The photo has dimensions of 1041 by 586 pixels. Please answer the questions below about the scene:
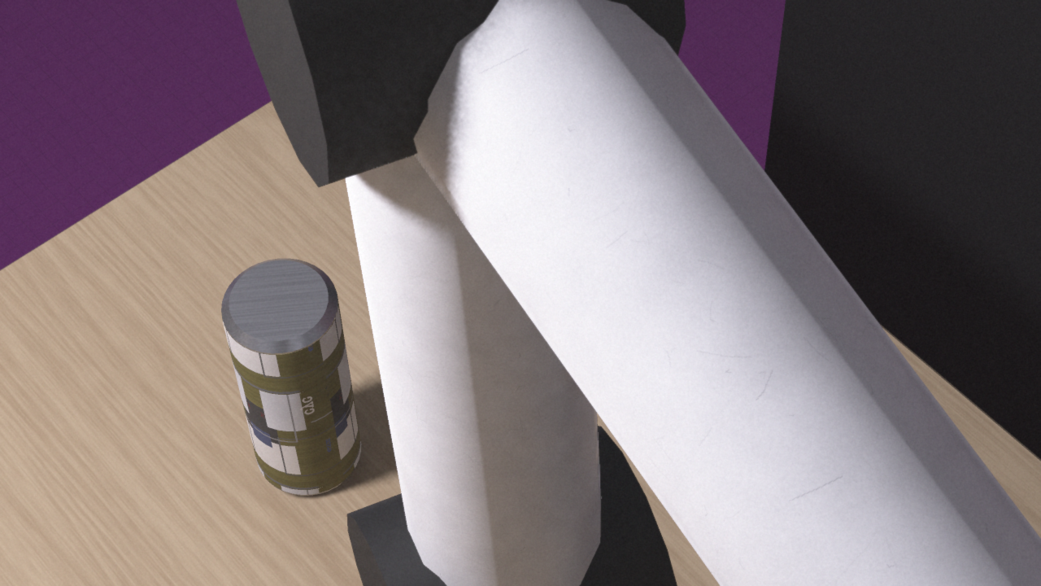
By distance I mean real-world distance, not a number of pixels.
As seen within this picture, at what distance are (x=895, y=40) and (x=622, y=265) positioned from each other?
3.265ft

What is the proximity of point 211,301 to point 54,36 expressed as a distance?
1.215 m

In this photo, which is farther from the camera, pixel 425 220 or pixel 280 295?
pixel 280 295

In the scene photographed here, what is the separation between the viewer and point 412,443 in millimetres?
677

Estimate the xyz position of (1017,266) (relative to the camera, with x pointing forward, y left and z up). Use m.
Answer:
(1.485, -0.365, 0.019)

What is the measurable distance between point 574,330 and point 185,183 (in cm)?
64.9

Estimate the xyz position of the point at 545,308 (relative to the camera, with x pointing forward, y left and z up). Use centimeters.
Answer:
(51.8, -0.6, -0.4)

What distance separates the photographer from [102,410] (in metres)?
1.039

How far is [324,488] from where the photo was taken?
39.39 inches

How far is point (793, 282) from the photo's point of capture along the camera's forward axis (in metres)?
0.500

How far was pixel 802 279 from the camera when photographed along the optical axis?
50.2cm

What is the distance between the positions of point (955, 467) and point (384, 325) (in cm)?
20.8

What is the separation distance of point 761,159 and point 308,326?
1242mm

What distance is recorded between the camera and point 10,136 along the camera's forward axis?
212.5 centimetres

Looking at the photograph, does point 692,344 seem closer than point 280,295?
Yes

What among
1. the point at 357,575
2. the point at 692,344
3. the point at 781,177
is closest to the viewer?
the point at 692,344

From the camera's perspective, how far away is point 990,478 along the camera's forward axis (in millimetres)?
506

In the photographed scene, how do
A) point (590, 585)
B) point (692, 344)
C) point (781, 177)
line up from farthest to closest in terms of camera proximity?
point (781, 177) → point (590, 585) → point (692, 344)

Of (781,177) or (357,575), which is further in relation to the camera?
(781,177)

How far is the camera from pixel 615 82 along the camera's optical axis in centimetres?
51.0

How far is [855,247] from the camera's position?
1647mm

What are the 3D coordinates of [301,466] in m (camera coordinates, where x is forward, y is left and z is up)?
(0.980, 0.106, -0.084)
